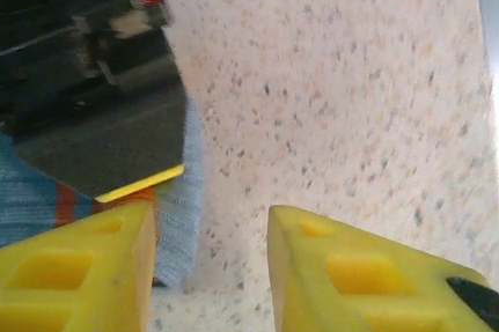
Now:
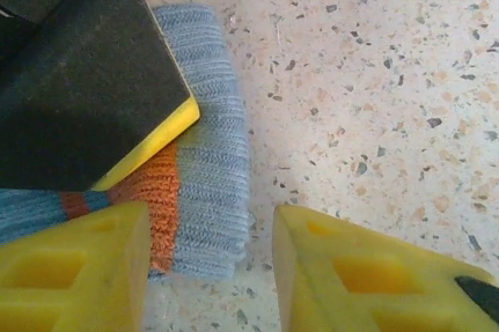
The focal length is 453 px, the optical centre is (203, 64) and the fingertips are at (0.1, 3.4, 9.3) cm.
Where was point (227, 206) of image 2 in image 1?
[187, 235]
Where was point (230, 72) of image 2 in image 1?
[200, 147]
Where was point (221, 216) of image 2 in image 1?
[184, 240]
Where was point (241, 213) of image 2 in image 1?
[194, 242]
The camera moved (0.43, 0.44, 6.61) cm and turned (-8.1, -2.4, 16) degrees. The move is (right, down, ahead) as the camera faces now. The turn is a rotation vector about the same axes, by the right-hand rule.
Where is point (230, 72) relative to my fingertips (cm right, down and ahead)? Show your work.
Match in image 1: (200, 147)
Lens distortion: small
Without the rotation = (200, 147) rotated by (8.1, 2.4, -16) degrees = (233, 78)
Shift in y = 78 - 72 = 6 px, too small to triangulate
Depth by eye ≈ 14.4 cm
Right of the camera = (x - centre x) · depth / focal length = (230 - 203) · 14.4 / 453 = 0.9 cm
Down from the camera = (y - centre y) · depth / focal length = (72 - 64) · 14.4 / 453 = 0.3 cm
From the fingertips = (right, down, depth) - fingertips = (0.9, 0.3, 14.4) - (0.1, 3.4, 9.3) = (0.8, -3.1, 5.1) cm
Between the fingers? no
